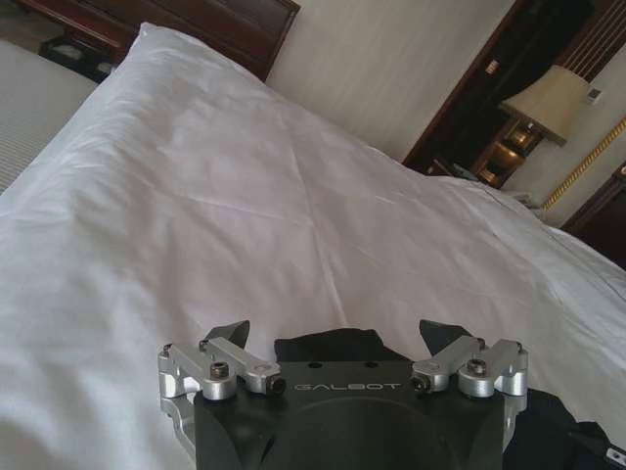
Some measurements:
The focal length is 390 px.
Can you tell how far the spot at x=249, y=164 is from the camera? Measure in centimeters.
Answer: About 62.0 cm.
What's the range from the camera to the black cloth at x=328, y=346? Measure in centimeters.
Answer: About 33.9 cm.
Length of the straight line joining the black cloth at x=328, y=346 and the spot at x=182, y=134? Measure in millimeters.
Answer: About 436 mm.
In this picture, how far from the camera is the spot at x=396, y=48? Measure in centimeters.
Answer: About 310.9 cm.
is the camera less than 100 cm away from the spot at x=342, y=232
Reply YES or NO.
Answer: YES.
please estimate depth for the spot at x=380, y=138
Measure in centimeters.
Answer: About 354.0 cm.
